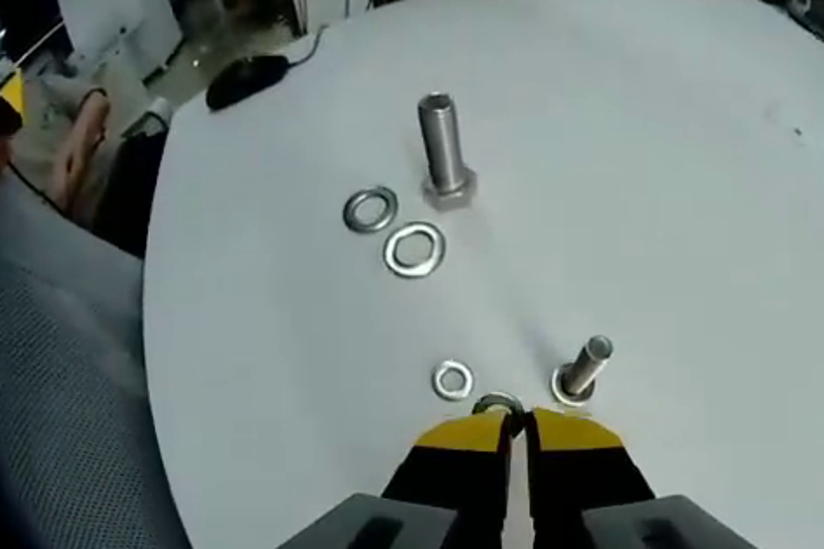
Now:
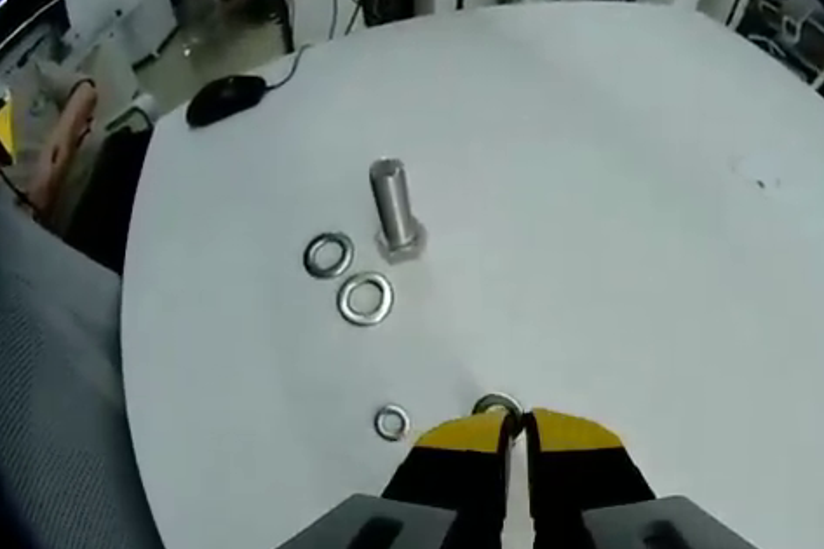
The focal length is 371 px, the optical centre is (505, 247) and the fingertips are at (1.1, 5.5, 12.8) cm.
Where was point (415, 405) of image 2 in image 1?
[477, 361]
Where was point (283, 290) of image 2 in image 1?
[321, 250]
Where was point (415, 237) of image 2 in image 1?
[465, 183]
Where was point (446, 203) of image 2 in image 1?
[493, 151]
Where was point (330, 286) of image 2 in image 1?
[373, 240]
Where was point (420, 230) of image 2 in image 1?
[470, 176]
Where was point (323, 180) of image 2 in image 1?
[357, 141]
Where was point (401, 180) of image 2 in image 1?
[452, 118]
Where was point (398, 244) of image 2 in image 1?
[447, 190]
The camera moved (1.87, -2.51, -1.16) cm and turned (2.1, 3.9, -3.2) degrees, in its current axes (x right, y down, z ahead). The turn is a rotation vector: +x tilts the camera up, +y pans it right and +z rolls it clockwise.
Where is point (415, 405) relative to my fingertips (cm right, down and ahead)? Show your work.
Same point in image 1: (477, 361)
Lens distortion: too large to triangulate
Depth ≈ 17.8 cm
Right of the camera ≈ -4.8 cm
Down from the camera ≈ 8.4 cm
Offset = (right, down, depth) − fingertips = (-4.8, 8.4, 17.8) − (1.1, 5.5, 12.8) = (-5.9, 2.9, 5.0) cm
Between the fingers? no
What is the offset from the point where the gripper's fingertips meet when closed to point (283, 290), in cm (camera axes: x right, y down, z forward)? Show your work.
Same point in image 1: (321, 250)
Lens distortion: too large to triangulate
Depth ≈ 20.7 cm
Right of the camera ≈ -14.4 cm
Down from the camera ≈ 2.8 cm
Offset = (right, down, depth) − fingertips = (-14.4, 2.8, 20.7) − (1.1, 5.5, 12.8) = (-15.5, -2.7, 7.9) cm
Between the fingers? no
